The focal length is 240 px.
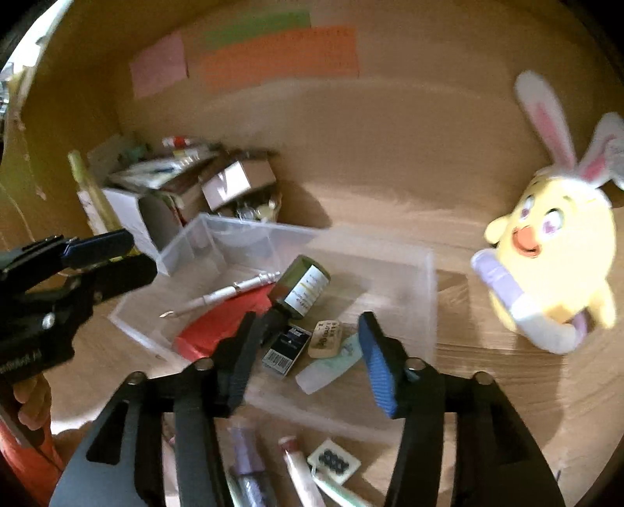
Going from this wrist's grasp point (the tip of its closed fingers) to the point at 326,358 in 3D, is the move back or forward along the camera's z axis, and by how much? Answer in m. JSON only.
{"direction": "forward", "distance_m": 0.063}

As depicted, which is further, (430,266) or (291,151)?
(291,151)

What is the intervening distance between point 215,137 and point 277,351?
0.30 meters

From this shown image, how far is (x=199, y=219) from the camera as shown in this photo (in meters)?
0.26

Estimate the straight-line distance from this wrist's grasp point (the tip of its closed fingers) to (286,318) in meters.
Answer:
0.09

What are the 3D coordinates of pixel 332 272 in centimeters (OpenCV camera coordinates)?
(2.6, 1.4, 25.2)

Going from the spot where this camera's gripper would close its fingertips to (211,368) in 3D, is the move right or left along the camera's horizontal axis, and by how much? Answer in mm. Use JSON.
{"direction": "left", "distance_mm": 34}

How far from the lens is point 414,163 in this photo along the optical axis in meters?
0.25

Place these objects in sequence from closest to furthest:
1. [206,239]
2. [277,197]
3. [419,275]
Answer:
1. [419,275]
2. [206,239]
3. [277,197]

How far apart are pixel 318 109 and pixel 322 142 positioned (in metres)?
0.04

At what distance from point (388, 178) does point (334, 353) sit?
212 mm

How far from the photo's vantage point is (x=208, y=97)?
26.4 cm

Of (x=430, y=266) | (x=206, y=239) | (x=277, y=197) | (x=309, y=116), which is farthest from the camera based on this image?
(x=277, y=197)

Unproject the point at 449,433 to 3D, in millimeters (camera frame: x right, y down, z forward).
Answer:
(121, 149, 139)

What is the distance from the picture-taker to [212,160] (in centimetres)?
28.8

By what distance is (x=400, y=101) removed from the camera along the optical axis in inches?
8.13

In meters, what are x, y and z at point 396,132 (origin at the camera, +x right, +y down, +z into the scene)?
(0.100, -0.143, 0.233)

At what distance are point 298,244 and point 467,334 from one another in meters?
0.20

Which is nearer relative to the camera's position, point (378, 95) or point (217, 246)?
point (378, 95)

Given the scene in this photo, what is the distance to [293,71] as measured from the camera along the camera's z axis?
0.22 meters

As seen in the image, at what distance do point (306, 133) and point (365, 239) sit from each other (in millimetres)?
159

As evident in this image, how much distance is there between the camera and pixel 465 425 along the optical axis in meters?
0.05

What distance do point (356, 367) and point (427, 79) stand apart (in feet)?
0.98

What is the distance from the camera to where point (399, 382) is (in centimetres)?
6.9

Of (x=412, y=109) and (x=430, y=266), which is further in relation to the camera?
(x=412, y=109)

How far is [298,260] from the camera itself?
0.23m

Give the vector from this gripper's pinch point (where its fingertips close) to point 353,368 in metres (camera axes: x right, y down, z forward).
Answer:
(0.041, 0.063, 0.070)
